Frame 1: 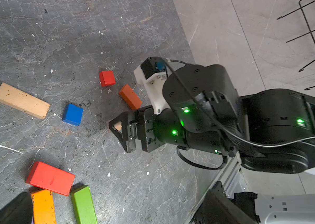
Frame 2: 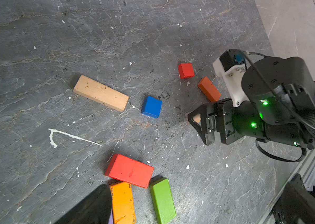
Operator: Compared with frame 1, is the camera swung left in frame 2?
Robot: yes
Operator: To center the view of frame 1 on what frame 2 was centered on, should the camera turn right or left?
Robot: left
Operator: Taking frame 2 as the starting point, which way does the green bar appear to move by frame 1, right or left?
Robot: left
